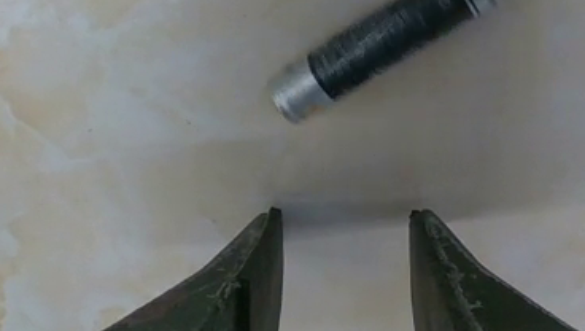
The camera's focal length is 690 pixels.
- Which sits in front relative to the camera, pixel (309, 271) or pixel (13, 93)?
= pixel (13, 93)
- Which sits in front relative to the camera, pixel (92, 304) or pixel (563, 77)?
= pixel (563, 77)
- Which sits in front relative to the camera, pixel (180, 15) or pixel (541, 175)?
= pixel (180, 15)
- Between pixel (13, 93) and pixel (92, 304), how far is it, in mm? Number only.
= 58
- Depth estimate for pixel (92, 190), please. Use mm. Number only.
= 145
